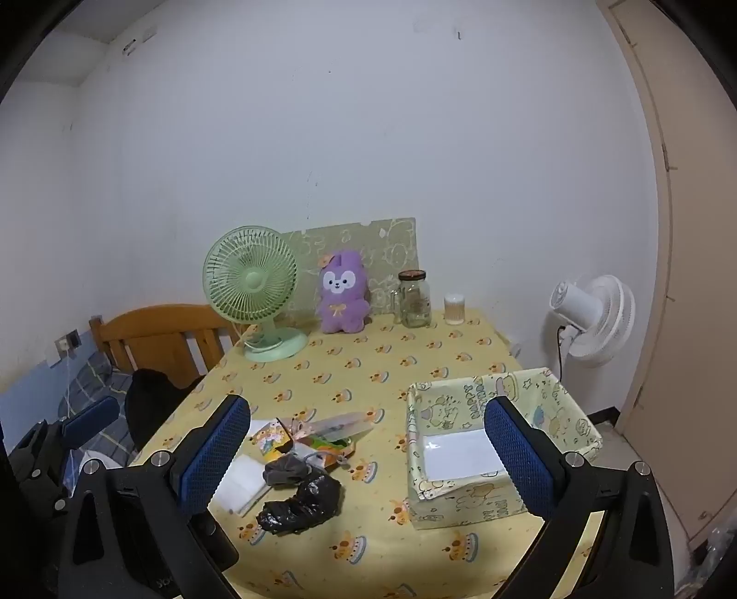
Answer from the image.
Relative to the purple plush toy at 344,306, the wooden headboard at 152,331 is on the left in the image.
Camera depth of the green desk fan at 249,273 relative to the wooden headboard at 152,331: closer.
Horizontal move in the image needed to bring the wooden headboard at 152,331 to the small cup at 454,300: right.
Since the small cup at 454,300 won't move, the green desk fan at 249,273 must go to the right in the image to meet it.
